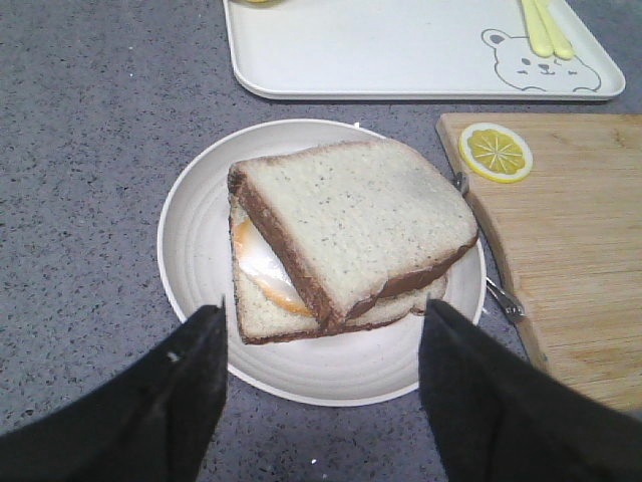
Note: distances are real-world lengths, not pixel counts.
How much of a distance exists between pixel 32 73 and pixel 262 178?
220 mm

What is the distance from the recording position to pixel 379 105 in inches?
16.42

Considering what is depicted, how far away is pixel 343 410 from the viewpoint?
26.9 centimetres

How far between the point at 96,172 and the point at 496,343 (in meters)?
0.302

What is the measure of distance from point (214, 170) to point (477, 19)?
35.1 centimetres

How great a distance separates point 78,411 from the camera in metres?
0.072

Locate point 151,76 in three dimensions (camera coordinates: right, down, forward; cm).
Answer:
(-13.3, -11.1, 38.8)

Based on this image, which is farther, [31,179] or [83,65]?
[83,65]

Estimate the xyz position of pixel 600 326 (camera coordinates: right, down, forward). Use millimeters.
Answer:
(174, 68, 310)

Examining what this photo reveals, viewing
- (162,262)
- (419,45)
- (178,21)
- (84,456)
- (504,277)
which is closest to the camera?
(84,456)

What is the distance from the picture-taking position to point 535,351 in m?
0.299

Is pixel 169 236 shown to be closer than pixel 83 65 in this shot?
Yes

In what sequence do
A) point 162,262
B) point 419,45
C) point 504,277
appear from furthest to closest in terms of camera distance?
point 419,45, point 504,277, point 162,262

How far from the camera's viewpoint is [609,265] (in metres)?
0.340

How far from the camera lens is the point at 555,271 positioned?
0.329m

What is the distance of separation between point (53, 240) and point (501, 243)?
28.5cm

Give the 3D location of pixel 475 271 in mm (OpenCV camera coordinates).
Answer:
(96, 33, 308)

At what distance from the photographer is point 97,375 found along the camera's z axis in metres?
0.256

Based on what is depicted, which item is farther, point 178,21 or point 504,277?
point 178,21

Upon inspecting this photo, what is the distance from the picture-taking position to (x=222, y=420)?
25.5 centimetres

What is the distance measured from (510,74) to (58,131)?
0.391 m

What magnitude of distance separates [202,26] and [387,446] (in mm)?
365

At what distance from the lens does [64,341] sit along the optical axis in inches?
10.34
